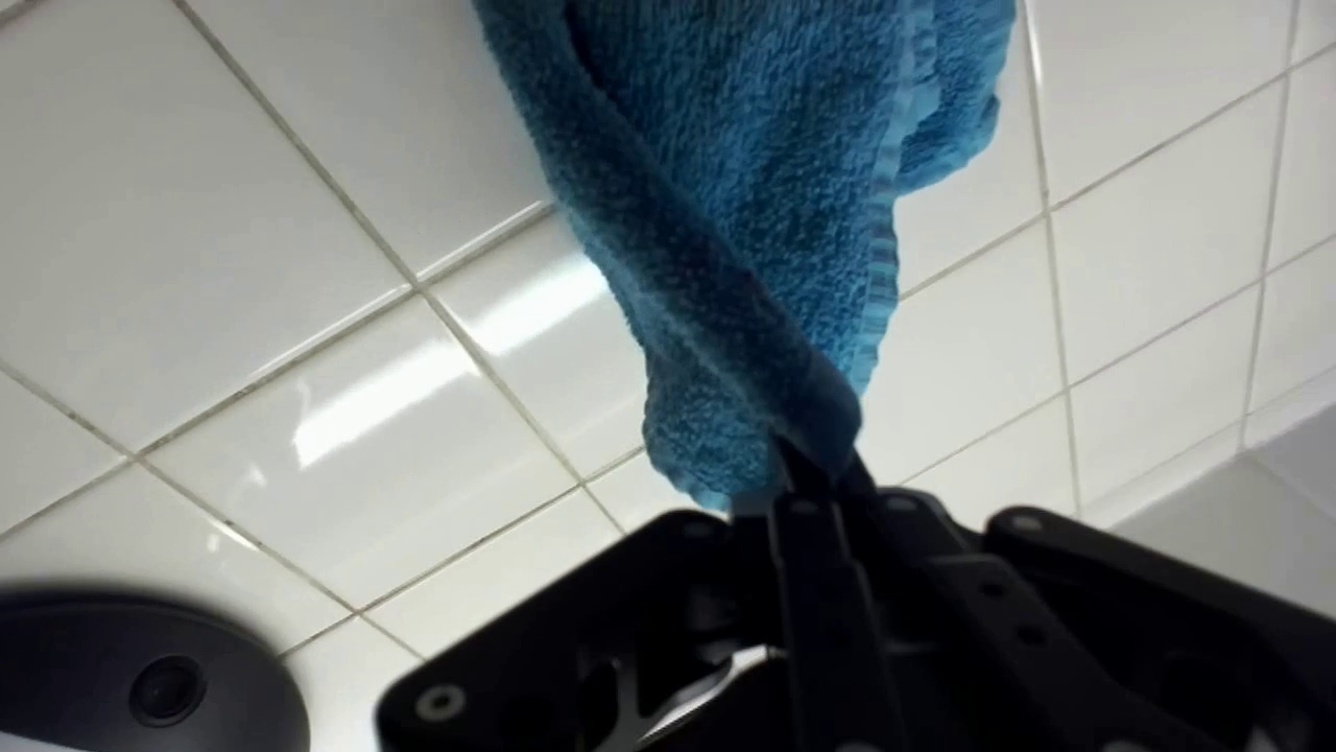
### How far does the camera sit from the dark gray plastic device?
~26.9 cm

